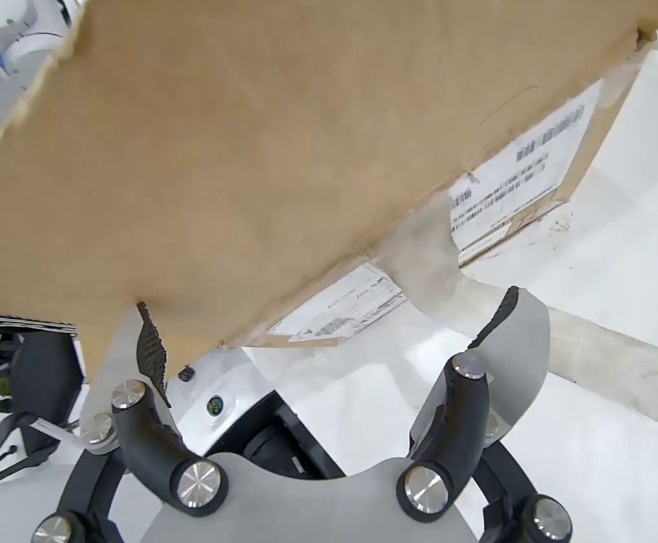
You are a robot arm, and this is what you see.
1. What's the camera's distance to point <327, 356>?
~31.0 cm
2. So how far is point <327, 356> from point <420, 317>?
~10.0 cm
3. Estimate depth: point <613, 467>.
~20.1 cm
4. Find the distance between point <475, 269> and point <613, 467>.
~17.1 cm
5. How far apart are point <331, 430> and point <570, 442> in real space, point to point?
~19.5 cm
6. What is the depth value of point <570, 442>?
~21.5 cm
